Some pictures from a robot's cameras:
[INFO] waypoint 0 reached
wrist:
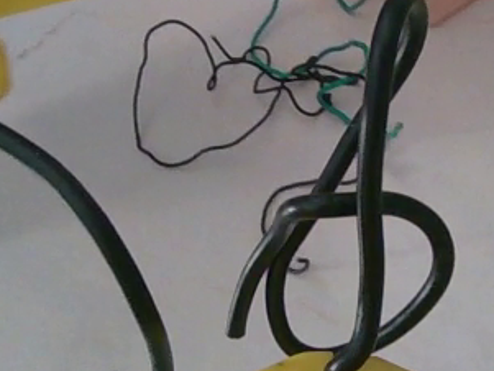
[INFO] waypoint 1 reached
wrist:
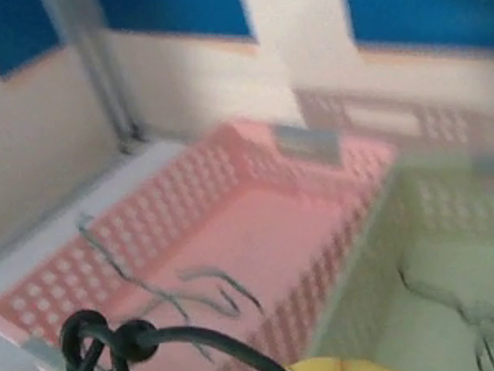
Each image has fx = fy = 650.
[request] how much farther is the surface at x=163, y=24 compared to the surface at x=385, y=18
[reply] 20.1 cm.
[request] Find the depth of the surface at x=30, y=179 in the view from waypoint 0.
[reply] 35.4 cm.
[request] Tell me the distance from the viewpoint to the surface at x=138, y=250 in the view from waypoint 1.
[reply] 60.1 cm.
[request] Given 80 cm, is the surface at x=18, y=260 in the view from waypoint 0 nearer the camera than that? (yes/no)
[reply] Yes.
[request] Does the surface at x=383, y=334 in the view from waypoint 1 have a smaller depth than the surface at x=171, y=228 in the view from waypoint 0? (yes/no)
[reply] No.
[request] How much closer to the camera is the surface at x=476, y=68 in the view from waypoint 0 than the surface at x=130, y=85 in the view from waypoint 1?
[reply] 60.9 cm.
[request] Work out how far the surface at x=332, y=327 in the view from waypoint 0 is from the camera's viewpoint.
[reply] 24.8 cm.
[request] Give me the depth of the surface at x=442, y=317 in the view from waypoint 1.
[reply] 47.2 cm.
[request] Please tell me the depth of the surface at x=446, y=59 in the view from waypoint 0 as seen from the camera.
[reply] 29.0 cm.
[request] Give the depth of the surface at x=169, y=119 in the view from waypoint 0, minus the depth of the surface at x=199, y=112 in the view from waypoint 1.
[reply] -49.1 cm.
